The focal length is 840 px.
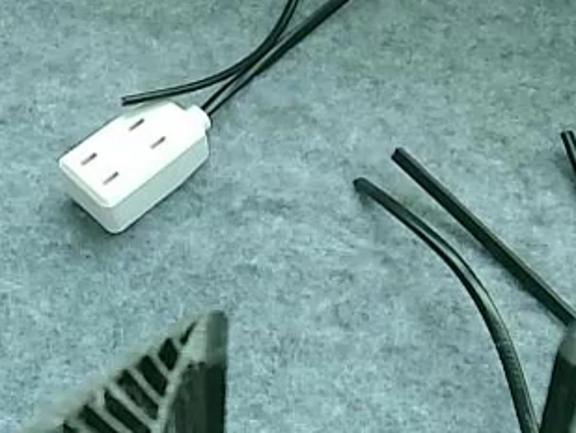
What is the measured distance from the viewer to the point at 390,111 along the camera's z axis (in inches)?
12.82

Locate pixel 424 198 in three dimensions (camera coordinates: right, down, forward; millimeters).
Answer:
(50, -6, 305)

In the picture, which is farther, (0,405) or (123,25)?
(123,25)

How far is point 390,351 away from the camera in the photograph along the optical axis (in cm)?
27.7

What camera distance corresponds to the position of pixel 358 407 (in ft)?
0.880

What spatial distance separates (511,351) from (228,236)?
105 mm

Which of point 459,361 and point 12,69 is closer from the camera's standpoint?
point 459,361

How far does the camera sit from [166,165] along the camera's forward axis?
0.982 ft

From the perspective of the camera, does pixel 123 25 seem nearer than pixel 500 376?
No

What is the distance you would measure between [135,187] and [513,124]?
144 mm

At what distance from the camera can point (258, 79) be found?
337mm

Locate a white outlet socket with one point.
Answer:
(137, 163)

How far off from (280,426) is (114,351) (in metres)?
0.061

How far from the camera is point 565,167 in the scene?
1.011ft

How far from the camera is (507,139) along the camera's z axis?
0.316 meters

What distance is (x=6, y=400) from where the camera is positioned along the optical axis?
0.278 meters

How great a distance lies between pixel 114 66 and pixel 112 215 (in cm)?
8.1

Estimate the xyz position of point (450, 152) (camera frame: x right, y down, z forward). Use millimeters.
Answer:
(61, -24, 314)
